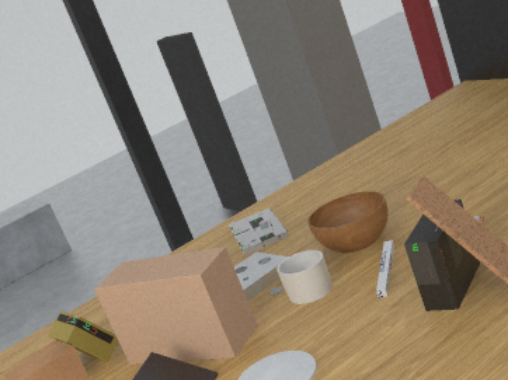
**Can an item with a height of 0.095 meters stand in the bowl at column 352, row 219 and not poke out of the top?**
nope

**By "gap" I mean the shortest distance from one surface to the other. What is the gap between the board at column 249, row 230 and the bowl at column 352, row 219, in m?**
0.094

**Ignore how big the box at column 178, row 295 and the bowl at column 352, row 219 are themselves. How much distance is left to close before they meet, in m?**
0.168

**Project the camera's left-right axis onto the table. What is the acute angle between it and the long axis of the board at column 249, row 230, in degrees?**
78

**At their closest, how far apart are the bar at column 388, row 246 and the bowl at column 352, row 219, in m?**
0.017

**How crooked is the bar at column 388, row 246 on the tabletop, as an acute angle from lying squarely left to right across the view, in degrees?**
77

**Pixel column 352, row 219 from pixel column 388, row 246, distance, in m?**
0.126

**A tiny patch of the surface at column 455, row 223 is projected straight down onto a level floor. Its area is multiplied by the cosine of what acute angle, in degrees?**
54

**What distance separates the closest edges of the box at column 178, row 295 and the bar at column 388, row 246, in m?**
0.164

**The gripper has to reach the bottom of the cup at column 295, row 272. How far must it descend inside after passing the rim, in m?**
0.044

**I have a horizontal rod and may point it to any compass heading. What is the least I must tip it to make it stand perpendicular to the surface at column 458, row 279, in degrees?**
0

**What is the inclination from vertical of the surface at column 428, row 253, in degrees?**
0

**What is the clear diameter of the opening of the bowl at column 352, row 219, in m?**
0.113

